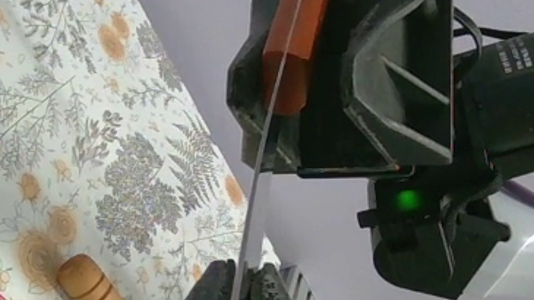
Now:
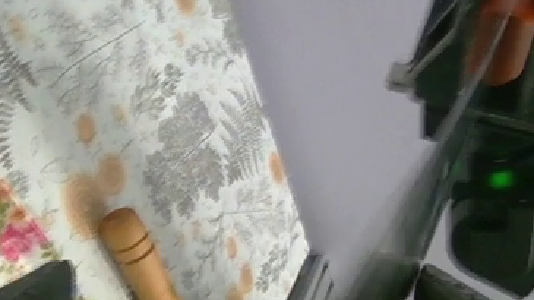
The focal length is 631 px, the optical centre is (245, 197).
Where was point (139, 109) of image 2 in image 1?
[82, 158]
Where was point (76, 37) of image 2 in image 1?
[8, 102]
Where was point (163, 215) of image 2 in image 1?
[122, 255]
